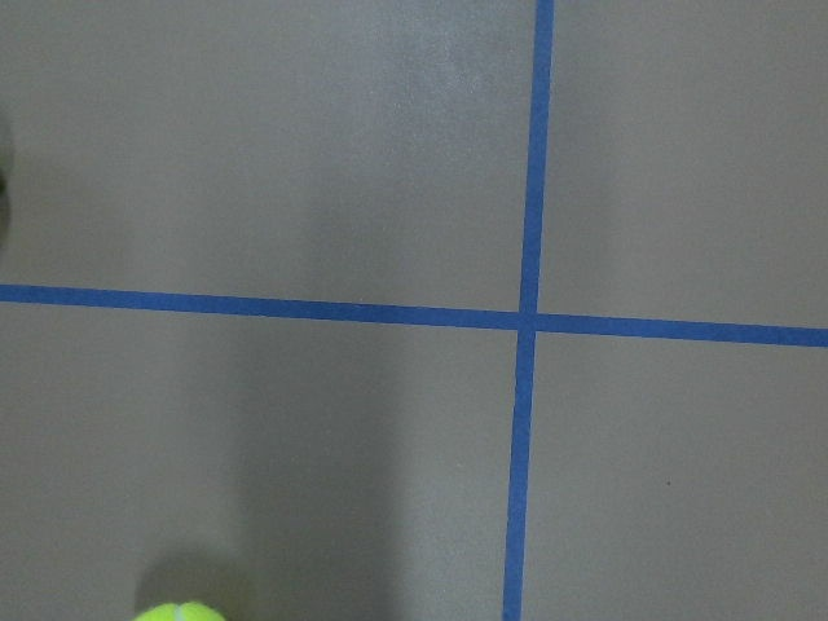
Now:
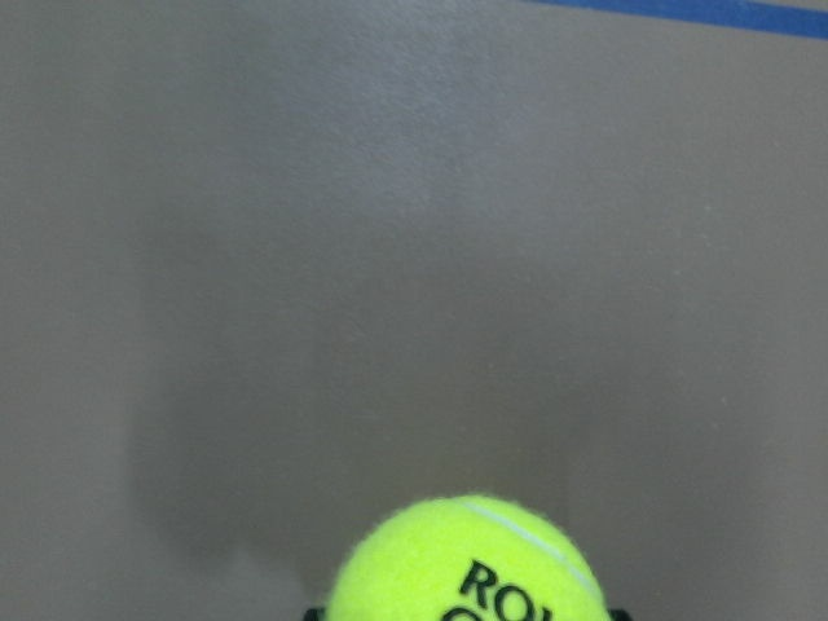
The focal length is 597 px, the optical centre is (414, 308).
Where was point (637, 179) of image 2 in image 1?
[301, 417]
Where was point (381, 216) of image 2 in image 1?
[156, 444]
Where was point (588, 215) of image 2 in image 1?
[272, 439]
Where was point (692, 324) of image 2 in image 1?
[333, 502]
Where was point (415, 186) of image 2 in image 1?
[174, 426]
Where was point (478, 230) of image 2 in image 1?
[209, 450]
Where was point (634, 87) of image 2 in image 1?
[301, 362]
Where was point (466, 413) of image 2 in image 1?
[202, 551]
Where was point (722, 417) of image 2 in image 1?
[350, 556]
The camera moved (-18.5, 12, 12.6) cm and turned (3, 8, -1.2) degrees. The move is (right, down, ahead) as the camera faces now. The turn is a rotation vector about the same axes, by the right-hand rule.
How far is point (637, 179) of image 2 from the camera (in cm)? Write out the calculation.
In image 1: (301, 417)
Lens distortion: small
Without the rotation = (301, 417) rotated by (-3, -8, 1.2) degrees = (207, 451)
Parallax in x = 207 - 637 = -430 px
Pixels from centre = 207 - 414 = -207 px
Depth = (focal length * move right - pixels from centre * move ahead) / parallax = (597 * (-18.5) - (-207) * 12.6) / (-430) = (-11044.5 - (-2608.2)) / (-430) = -8436.3 / (-430) = 19.6 cm
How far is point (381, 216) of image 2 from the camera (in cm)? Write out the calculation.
In image 1: (156, 444)
Lens distortion: small
Without the rotation = (156, 444) rotated by (-3, -8, 1.2) degrees = (42, 482)
Parallax in x = 42 - 381 = -339 px
Pixels from centre = 42 - 414 = -372 px
Depth = (focal length * move right - pixels from centre * move ahead) / parallax = (597 * (-18.5) - (-372) * 12.6) / (-339) = (-11044.5 - (-4687.2)) / (-339) = -6357.3 / (-339) = 18.8 cm
